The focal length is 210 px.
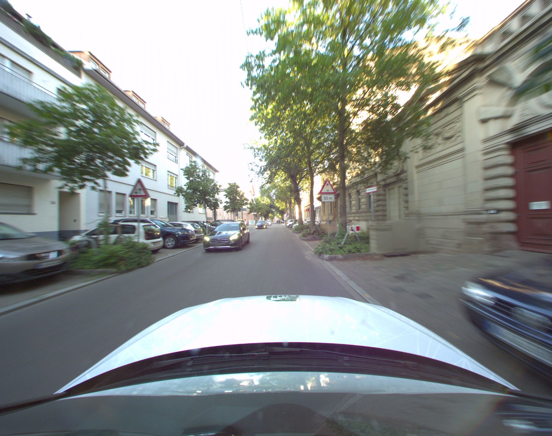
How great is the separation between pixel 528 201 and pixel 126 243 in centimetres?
1390

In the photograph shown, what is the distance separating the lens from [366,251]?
7760 mm

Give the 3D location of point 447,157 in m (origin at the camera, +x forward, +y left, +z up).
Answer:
(9.77, -7.91, 2.77)

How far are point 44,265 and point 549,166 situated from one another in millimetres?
14192

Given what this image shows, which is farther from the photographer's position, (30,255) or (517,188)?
(517,188)

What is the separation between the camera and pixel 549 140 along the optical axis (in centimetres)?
636

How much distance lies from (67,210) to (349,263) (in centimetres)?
1593

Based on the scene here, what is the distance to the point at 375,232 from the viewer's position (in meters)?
7.82

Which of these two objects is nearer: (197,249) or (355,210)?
(197,249)

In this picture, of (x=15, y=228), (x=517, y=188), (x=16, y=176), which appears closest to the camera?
(x=15, y=228)

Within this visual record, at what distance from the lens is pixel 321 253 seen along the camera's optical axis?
808cm

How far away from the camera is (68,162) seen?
6458mm

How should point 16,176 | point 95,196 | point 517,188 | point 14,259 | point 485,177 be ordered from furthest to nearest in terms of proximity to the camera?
point 95,196 > point 16,176 > point 485,177 > point 517,188 > point 14,259

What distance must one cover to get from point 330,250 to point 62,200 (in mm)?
15556

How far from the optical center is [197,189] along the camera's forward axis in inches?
669

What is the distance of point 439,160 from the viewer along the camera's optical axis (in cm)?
1024

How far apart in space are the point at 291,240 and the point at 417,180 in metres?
8.64

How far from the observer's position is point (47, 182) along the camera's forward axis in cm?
1048

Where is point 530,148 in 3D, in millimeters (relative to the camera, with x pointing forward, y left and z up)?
(6832, -8297, 2239)

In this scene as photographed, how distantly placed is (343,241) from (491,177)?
5.97 meters

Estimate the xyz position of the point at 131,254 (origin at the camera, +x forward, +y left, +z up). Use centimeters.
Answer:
(712, 512, -129)

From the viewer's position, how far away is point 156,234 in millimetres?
9602

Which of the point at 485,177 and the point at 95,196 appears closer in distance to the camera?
the point at 485,177
